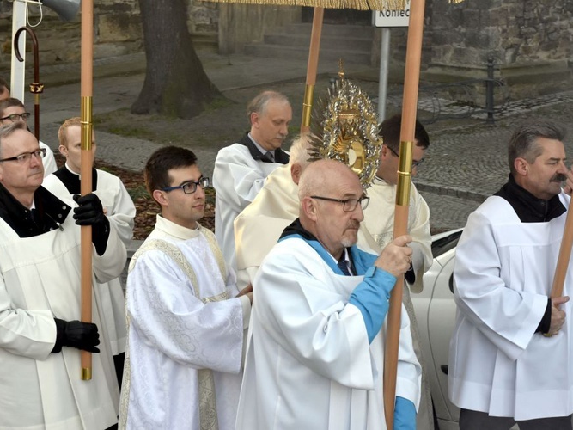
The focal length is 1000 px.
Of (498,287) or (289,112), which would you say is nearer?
(498,287)

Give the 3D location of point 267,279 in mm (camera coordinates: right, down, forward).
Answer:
(-64, 217, 3398)

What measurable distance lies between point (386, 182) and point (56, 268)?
62.0 inches

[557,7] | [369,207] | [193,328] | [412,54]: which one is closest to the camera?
[412,54]

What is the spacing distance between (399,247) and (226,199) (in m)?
2.66

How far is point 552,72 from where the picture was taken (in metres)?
16.1

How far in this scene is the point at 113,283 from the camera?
5336 mm

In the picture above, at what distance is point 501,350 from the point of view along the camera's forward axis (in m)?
4.27

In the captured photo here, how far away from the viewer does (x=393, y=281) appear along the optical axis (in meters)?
3.31

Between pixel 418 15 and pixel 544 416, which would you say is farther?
pixel 544 416

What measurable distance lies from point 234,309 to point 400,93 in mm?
11522

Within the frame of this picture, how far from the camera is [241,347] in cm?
418

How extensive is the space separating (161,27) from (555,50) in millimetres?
6397

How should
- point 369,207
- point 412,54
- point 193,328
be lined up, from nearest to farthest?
point 412,54, point 193,328, point 369,207

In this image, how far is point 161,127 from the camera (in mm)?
14102

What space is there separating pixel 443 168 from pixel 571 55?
581cm

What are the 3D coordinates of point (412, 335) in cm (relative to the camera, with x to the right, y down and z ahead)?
(58, 55, 460)

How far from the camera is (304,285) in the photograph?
10.9 ft

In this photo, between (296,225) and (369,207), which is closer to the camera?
(296,225)

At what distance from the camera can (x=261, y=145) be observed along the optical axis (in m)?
5.78

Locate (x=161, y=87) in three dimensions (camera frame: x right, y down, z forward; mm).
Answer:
(-1845, -1889, 14852)

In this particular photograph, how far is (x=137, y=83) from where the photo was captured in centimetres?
1725

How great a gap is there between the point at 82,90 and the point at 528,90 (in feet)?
40.9
